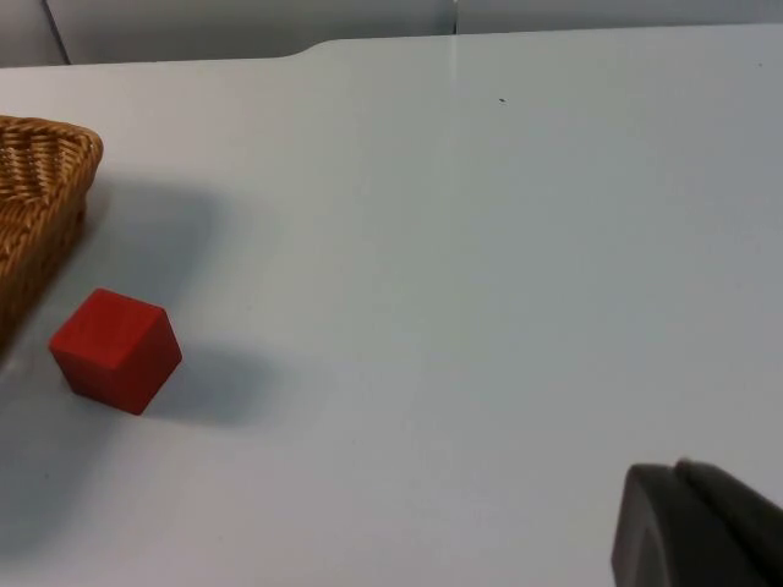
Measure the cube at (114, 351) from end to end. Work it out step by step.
Actual span ≈ 7.5 cm
Endpoints: (81, 396), (151, 304)
Apparent span = sqrt((151 - 81)^2 + (396 - 304)^2) = 116 px
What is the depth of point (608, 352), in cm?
48.3
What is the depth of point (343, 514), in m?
0.413
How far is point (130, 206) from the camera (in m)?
0.597
